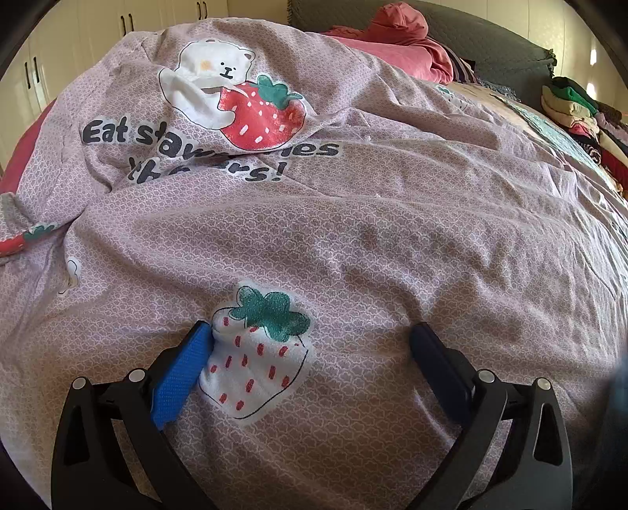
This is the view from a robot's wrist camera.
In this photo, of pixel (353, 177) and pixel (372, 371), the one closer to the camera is pixel (372, 371).
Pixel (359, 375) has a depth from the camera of 8.2 centimetres.
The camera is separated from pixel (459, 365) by 6.6 centimetres.
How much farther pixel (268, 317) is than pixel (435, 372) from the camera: 2.2 centimetres.
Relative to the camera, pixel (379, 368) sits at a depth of 8.4 centimetres.
